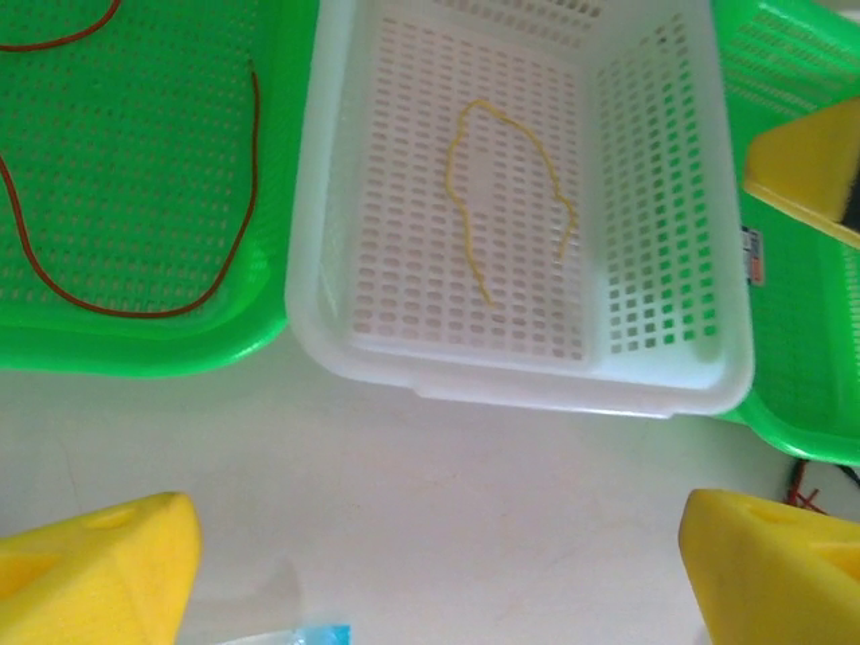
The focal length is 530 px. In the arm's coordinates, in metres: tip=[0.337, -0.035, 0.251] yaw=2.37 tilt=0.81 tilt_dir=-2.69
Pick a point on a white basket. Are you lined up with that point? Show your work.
White basket: at (634, 325)
Going straight down, the gripper lands at: (303, 497)
Offset right in the picture: about 0.214 m
Offset up in the picture: about 0.111 m
Picture right, in the arm's axes = (cos(yaw), sin(yaw)) = (cos(2.37), sin(2.37)) = (-0.717, 0.697)
Picture up, in the arm's axes = (-sin(yaw), cos(yaw)) = (-0.697, -0.717)
Move = offset right * picture right + offset up * picture up = 0.214 * (-0.717, 0.697) + 0.111 * (-0.697, -0.717) = (-0.231, 0.070) m
Goal = tip + move = (0.337, -0.035) + (-0.231, 0.070) = (0.106, 0.035) m
Length of the move = sqrt((-0.231)^2 + 0.070^2) = 0.241 m
Lined up (within 0.02 m)? 0.241 >= 0.02, so no
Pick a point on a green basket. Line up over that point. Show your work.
Green basket: at (126, 121)
Going straight down, the gripper lands at: (303, 497)
Offset right in the picture: about -0.123 m
Offset up in the picture: about 0.221 m
Picture right, in the arm's axes = (cos(yaw), sin(yaw)) = (cos(2.37), sin(2.37)) = (-0.717, 0.697)
Picture up, in the arm's axes = (-sin(yaw), cos(yaw)) = (-0.697, -0.717)
Move = offset right * picture right + offset up * picture up = -0.123 * (-0.717, 0.697) + 0.221 * (-0.697, -0.717) = (-0.066, -0.244) m
Goal = tip + move = (0.337, -0.035) + (-0.066, -0.244) = (0.271, -0.279) m
Length of the move = sqrt((-0.066)^2 + (-0.244)^2) = 0.253 m
Lined up to begin with (within 0.02 m)? 0.253 >= 0.02, so no
